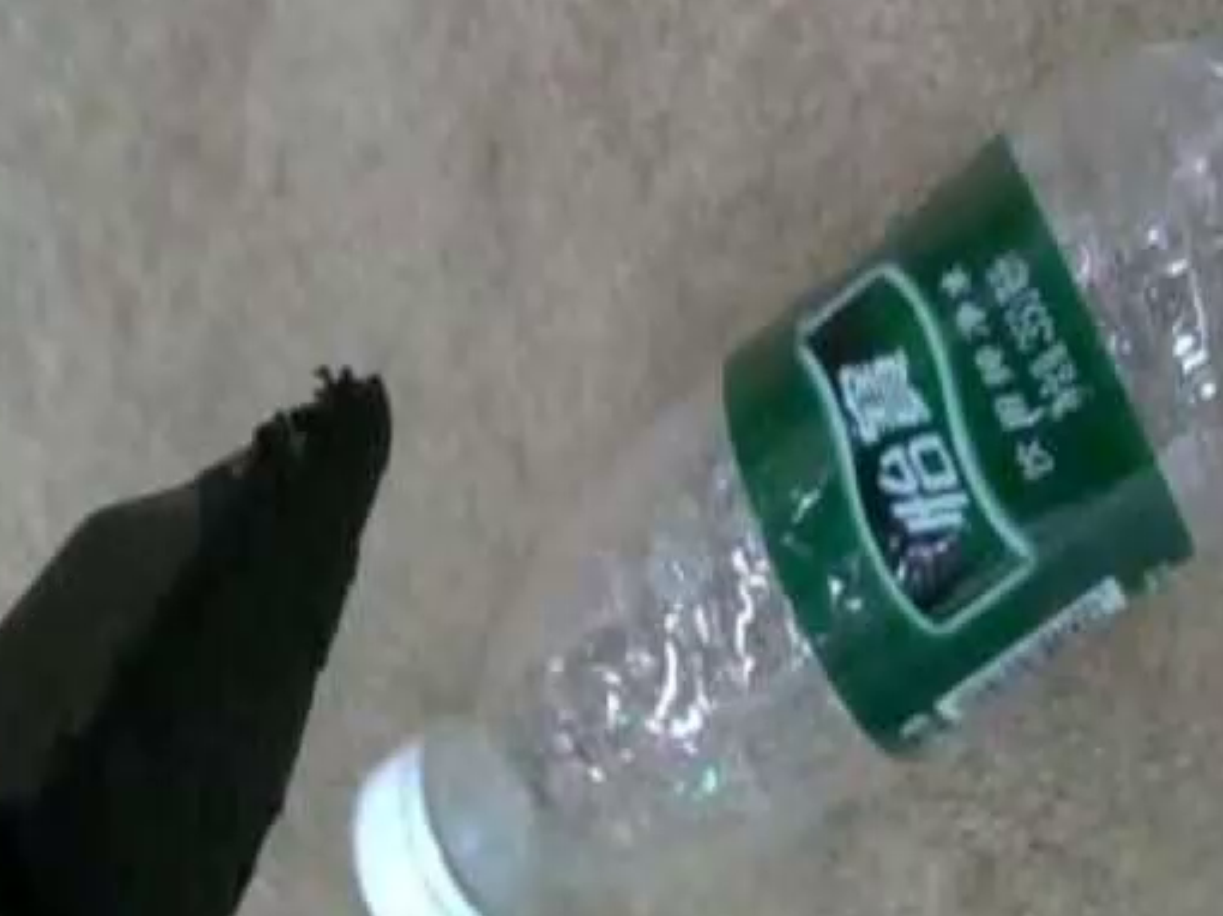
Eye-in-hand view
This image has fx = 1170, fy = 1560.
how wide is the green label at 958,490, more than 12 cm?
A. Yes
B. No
B
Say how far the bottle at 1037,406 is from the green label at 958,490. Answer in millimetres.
15 mm
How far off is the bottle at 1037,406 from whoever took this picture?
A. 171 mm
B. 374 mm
A
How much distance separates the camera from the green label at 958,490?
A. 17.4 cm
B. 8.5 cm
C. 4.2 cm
A
